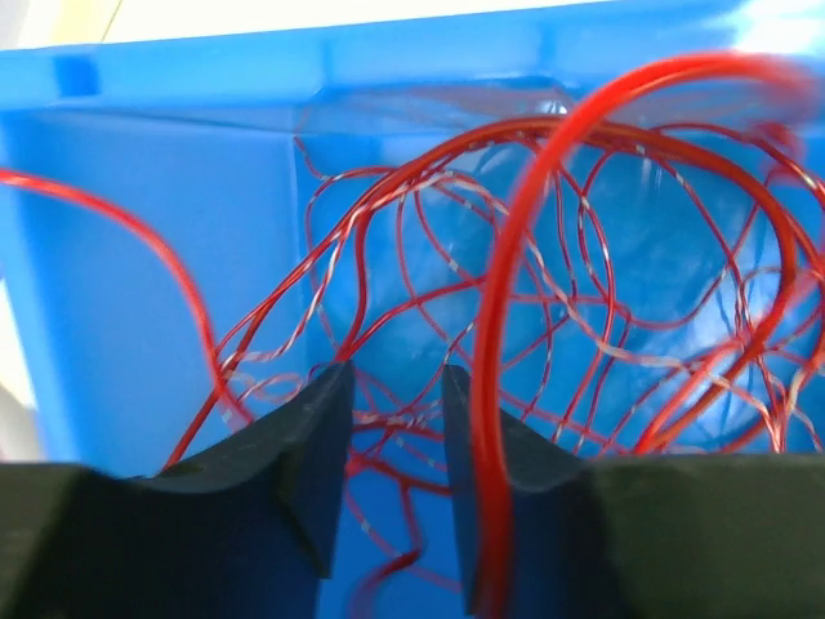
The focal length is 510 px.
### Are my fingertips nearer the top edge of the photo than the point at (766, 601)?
yes

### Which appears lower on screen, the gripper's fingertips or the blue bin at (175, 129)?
the gripper's fingertips

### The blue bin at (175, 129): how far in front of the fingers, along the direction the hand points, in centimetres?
4.7 cm

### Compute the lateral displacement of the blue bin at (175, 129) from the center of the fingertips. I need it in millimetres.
61 mm left

